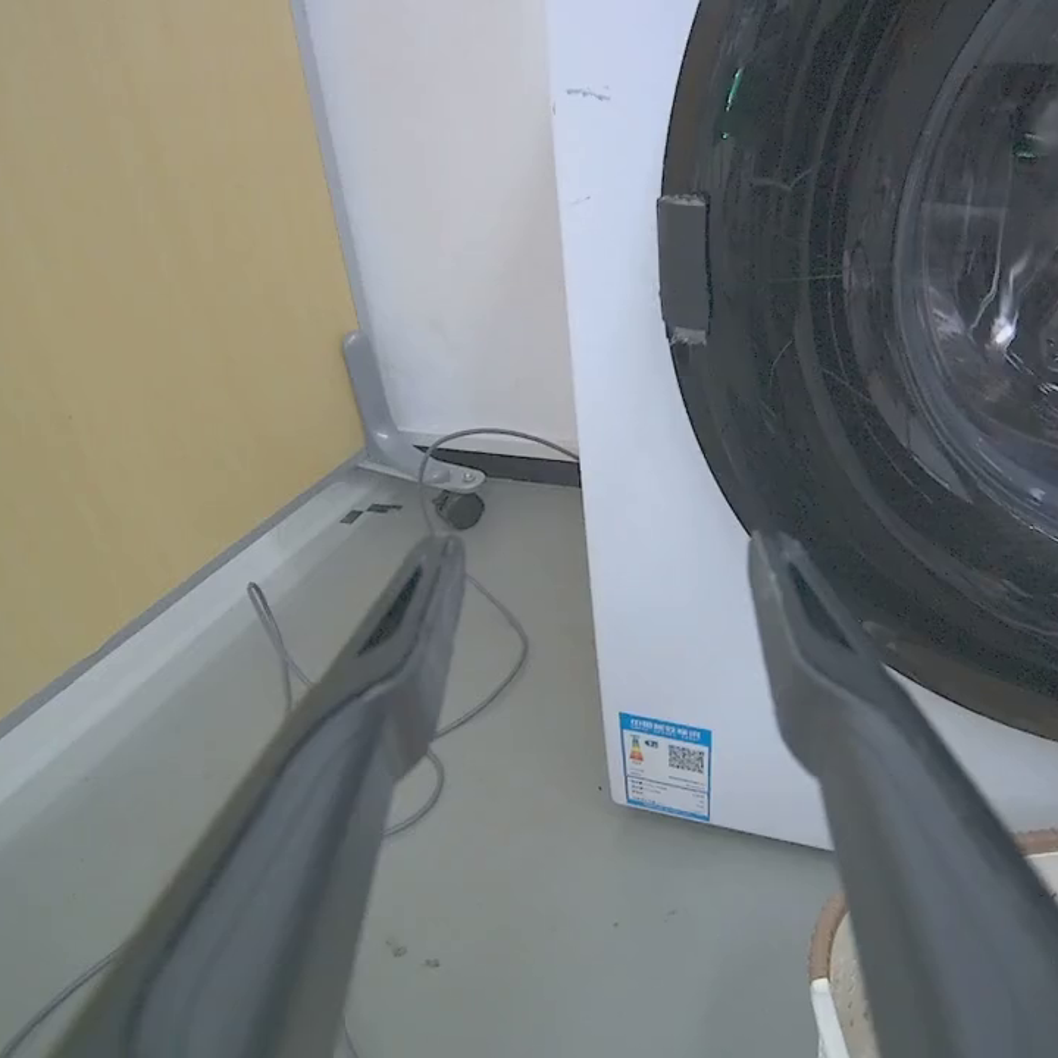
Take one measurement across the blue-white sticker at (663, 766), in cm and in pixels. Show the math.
True size ≈ 6.8 cm
Edges: (623, 765), (709, 768)
Apparent size = √((709 - 623)² + (768 - 765)²) = 86 px
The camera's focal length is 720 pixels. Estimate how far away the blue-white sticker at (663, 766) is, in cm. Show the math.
Depth = focal length · true size / apparent size = 720 · 6.8 / 86 = 56.9 cm
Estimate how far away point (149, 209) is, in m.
0.695
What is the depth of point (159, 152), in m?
0.692
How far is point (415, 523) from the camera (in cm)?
104.7
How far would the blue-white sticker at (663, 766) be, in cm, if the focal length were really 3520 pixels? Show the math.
Depth = focal length · true size / apparent size = 3520 · 6.8 / 86 = 278.3 cm
